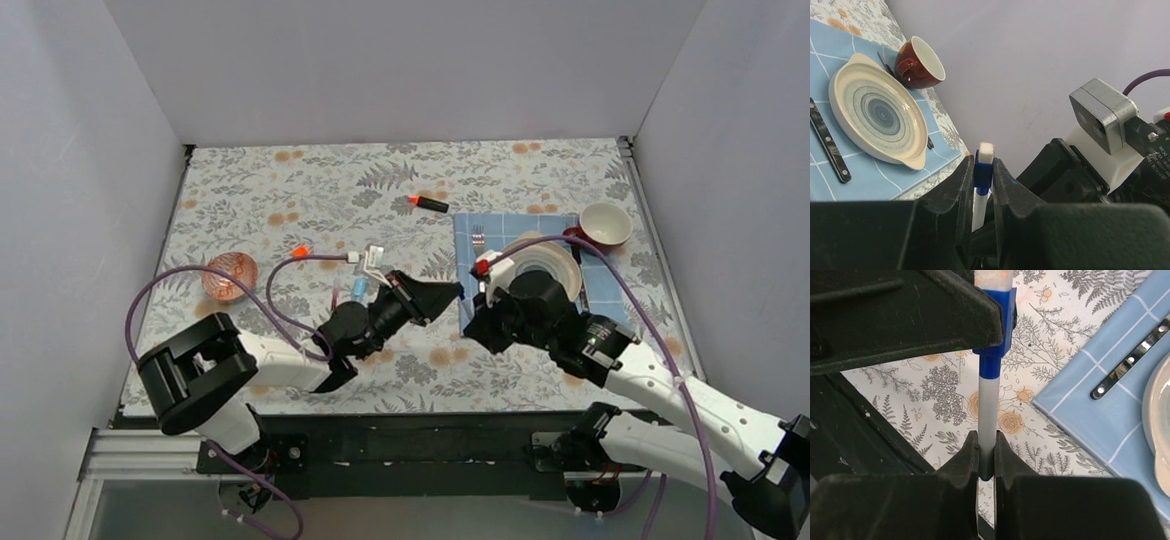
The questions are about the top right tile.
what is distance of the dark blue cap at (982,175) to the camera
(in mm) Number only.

139

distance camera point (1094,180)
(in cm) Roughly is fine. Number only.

17

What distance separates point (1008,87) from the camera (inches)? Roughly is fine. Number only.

25

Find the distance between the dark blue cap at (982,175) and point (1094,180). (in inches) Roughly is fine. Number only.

3

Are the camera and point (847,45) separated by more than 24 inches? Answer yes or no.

no

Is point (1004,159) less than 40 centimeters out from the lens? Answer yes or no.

no

